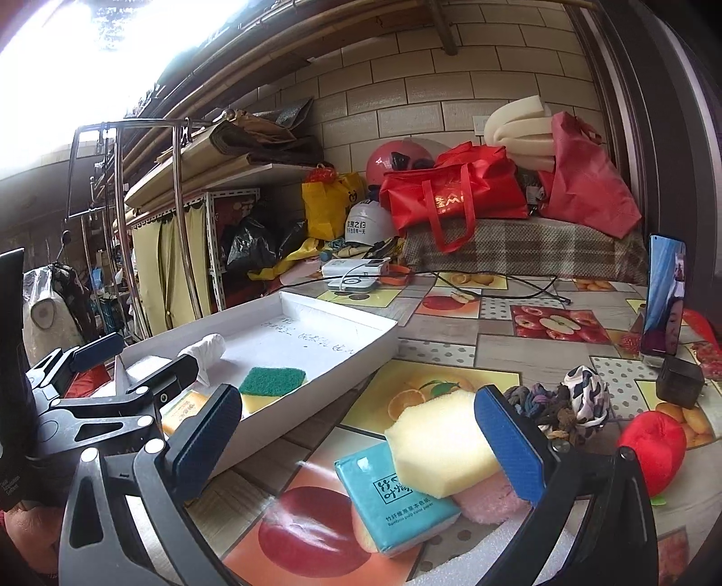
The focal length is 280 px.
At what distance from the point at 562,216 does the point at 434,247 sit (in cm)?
37.8

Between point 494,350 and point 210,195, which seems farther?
point 210,195

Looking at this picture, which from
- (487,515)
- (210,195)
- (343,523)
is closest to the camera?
(487,515)

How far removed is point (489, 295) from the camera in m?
0.477

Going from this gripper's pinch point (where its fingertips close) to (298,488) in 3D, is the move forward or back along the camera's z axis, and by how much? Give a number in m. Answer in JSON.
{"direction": "forward", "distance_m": 0.033}

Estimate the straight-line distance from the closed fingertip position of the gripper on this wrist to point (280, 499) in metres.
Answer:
0.114

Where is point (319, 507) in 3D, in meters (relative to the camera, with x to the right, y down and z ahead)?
(-0.025, 0.133, 0.148)

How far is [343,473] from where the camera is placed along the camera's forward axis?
0.148 meters

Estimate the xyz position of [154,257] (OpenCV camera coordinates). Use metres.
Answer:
(-1.135, -0.269, 1.232)

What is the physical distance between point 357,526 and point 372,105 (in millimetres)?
1274

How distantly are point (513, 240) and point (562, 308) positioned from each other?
0.963 ft

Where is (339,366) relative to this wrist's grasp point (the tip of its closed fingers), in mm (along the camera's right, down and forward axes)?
(-17, 18, 115)

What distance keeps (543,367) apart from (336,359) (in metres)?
0.243

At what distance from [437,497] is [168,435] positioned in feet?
0.685

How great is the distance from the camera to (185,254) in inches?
31.29

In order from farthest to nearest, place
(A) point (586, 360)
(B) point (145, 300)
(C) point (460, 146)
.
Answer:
(B) point (145, 300) > (C) point (460, 146) > (A) point (586, 360)

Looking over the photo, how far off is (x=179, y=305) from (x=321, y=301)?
1.182 metres

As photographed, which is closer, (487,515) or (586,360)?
(487,515)

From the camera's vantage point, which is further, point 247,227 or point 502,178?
point 247,227

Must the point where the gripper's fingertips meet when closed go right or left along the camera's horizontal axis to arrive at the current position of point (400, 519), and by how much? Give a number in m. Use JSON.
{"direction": "right", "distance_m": 0.021}

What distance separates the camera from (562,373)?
238 millimetres

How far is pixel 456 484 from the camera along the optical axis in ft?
0.359

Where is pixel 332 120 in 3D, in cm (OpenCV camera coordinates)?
(-11.2, -82.9, 104.0)

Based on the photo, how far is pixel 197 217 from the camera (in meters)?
0.965

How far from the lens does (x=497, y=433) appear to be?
0.085 meters

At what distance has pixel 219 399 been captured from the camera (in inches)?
3.57

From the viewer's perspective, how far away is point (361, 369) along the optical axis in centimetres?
27.3
